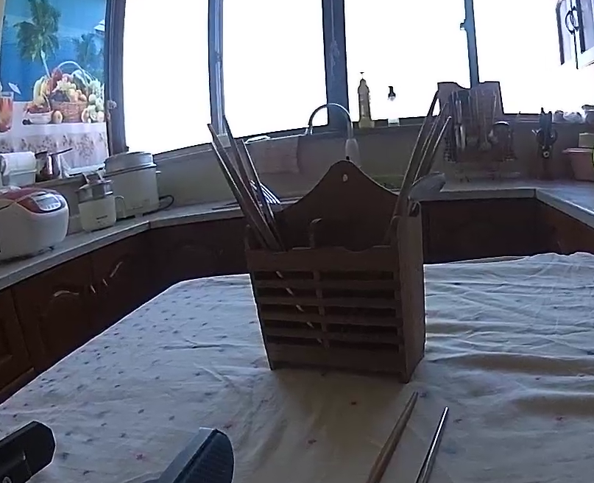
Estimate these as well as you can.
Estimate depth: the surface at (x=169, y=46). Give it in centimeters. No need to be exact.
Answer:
about 240 cm
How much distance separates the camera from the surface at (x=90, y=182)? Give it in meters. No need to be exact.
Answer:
about 1.78 m
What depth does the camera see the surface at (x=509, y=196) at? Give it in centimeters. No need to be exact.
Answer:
about 134 cm
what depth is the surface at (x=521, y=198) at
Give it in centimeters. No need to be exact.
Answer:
about 132 cm
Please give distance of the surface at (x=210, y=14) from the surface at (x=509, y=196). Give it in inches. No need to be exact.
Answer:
about 75 in
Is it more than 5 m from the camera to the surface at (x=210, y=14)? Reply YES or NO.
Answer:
NO
